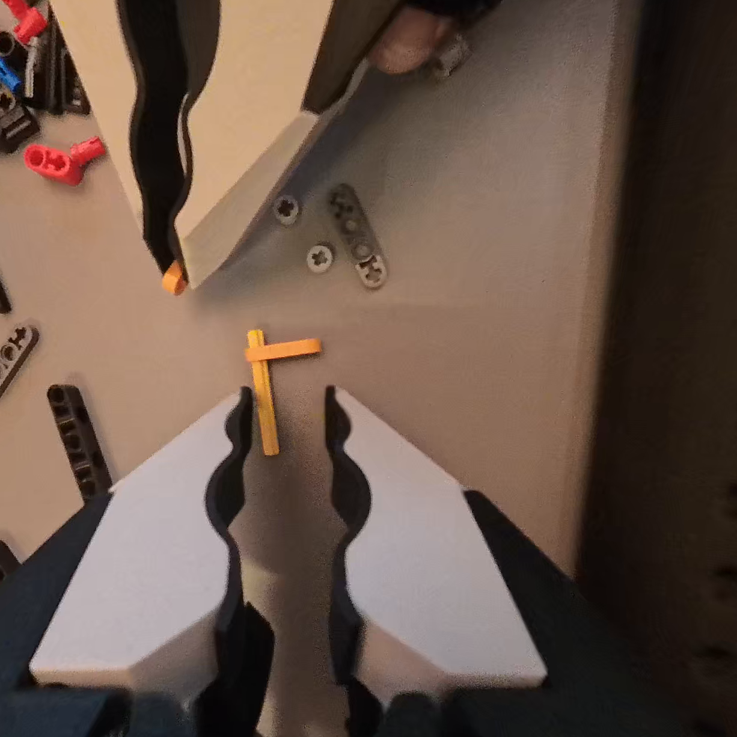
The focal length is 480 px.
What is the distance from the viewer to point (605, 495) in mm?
146

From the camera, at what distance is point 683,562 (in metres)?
0.14

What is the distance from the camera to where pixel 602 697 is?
6.0cm

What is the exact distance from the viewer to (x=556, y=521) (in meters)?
0.15

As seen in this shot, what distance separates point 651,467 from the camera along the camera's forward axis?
13.9 centimetres

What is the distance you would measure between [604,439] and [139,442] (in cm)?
14.3

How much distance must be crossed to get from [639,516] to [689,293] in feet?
0.19

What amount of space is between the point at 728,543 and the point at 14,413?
0.22m

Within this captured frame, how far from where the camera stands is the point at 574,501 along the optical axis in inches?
6.10

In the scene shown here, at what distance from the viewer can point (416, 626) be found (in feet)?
0.21

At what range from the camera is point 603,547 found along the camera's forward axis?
0.471 ft

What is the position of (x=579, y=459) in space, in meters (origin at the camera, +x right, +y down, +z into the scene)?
(0.062, 0.031, 0.156)

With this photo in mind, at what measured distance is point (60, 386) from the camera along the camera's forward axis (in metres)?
0.14

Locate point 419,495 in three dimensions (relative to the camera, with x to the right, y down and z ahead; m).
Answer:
(0.009, 0.026, 0.093)

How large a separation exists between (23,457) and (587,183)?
19.7 cm

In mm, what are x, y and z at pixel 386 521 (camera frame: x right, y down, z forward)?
(3, 29, 85)
